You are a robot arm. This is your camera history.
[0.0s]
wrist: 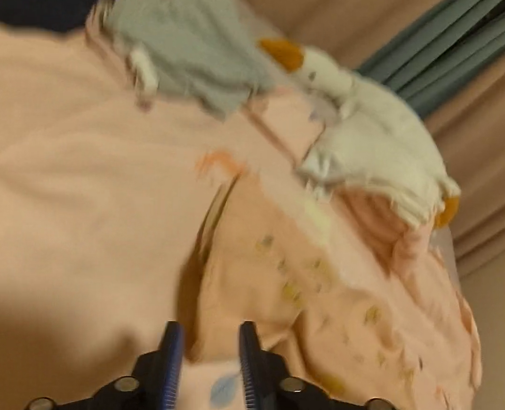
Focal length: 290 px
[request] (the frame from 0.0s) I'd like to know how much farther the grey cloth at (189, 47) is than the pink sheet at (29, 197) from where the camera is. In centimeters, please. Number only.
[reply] 22.2
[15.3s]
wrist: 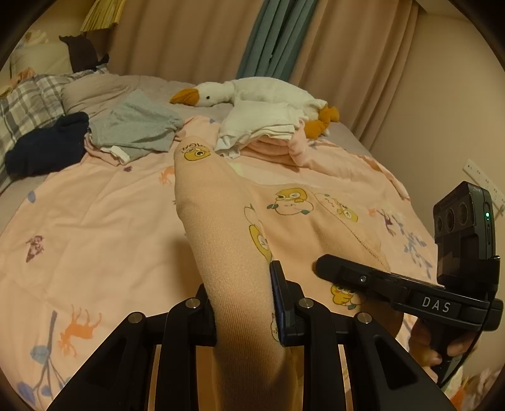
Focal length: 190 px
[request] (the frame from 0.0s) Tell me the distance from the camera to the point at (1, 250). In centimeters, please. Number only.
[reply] 11.8
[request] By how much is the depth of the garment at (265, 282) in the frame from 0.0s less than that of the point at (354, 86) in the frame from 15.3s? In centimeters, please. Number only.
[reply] 87.5
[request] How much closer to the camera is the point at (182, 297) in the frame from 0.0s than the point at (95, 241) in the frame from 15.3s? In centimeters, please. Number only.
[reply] 4.5
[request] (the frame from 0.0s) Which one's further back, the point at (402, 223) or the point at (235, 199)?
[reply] point at (402, 223)
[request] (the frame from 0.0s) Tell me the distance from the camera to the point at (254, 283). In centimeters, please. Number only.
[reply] 22.5
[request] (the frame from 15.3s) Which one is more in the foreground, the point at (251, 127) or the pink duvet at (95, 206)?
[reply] pink duvet at (95, 206)
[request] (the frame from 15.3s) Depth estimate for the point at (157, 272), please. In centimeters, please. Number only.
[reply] 24.2
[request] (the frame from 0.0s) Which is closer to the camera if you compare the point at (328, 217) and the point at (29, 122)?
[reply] point at (29, 122)
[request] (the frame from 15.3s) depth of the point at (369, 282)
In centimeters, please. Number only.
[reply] 10.7
